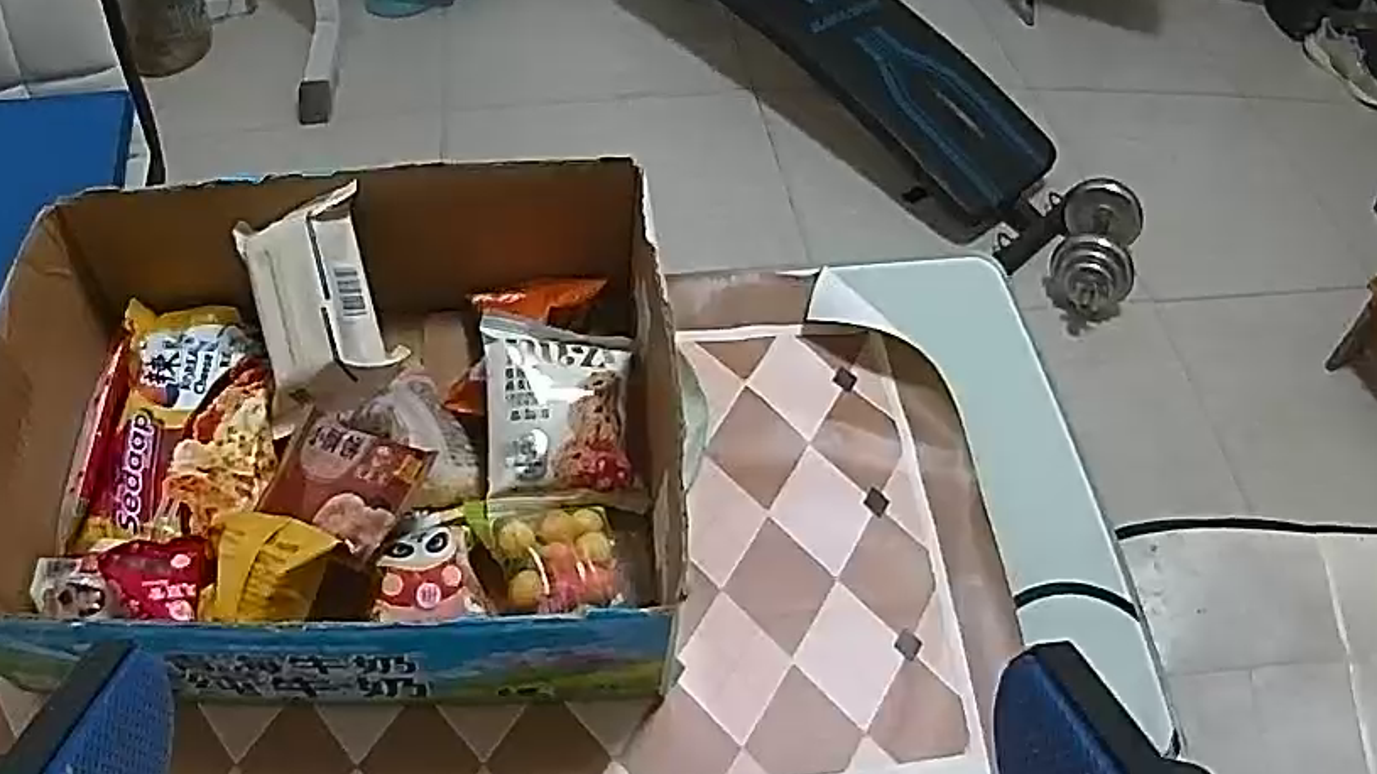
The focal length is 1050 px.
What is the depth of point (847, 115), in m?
1.897
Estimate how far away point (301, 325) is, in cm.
51.8
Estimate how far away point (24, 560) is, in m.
0.486
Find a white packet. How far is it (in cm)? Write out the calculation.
Position in the image: (310, 293)
Edges: (294, 212), (348, 401)
Size in pixels = √((348 - 294)² + (401 - 212)²) = 197 px
True size ≈ 10.1 cm
Depth = focal length · true size / size in pixels = 1050 · 10.1 / 197 = 53.8 cm
